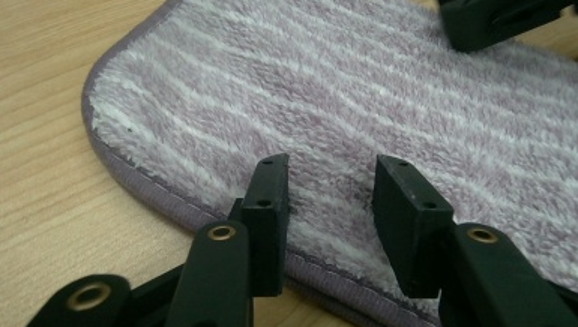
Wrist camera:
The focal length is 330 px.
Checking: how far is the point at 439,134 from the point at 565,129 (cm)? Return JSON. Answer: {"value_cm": 6.5}
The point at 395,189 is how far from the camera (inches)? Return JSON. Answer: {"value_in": 3.2}
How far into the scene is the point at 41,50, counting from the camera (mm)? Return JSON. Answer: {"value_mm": 155}
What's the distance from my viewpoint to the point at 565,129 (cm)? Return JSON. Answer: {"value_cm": 15.0}
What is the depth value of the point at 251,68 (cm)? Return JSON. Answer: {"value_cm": 14.9}
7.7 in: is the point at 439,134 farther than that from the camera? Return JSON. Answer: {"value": false}
